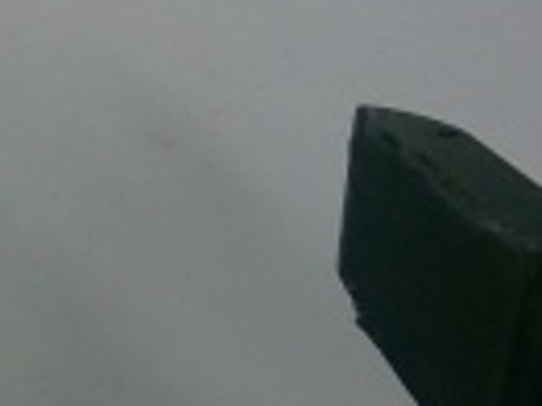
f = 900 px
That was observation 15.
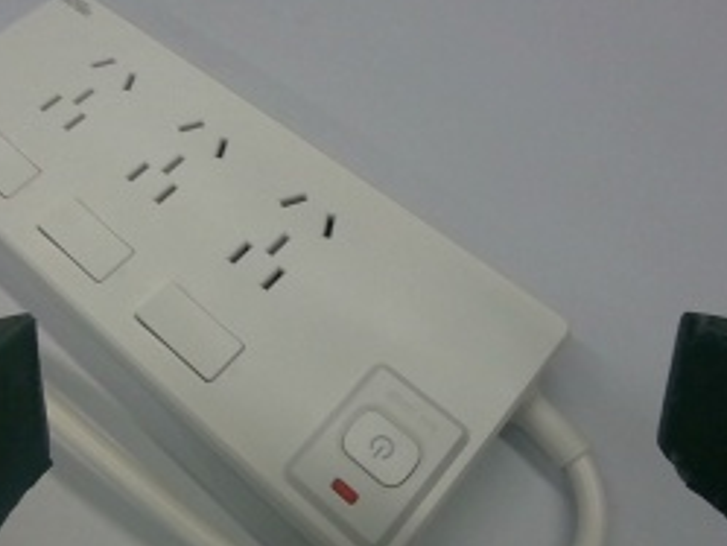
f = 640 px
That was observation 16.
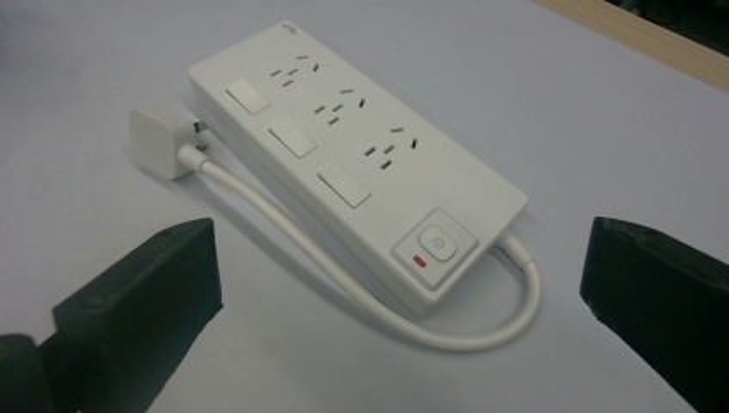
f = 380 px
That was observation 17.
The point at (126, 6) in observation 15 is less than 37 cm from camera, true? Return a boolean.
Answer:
true
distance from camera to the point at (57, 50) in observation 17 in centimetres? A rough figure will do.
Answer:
28 cm
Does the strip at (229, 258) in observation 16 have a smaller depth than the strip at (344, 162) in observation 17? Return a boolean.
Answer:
true
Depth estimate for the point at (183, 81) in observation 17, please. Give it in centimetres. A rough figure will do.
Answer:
27 cm
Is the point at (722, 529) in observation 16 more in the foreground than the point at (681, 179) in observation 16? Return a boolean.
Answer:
true
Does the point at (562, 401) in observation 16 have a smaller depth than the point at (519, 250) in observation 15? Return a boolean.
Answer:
false
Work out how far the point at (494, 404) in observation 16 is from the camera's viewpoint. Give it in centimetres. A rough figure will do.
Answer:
16 cm
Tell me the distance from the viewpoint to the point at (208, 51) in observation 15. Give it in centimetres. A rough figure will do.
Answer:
20 cm
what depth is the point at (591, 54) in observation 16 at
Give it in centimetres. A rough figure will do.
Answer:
26 cm
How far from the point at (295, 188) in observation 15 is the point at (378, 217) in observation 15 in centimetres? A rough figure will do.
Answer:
10 cm
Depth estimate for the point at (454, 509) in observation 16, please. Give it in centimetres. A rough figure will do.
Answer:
17 cm
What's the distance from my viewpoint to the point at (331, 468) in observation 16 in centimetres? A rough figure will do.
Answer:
15 cm
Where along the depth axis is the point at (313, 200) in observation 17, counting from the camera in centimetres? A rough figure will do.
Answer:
20 cm
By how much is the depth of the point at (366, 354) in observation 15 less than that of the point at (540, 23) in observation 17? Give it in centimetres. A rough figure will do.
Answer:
14 cm
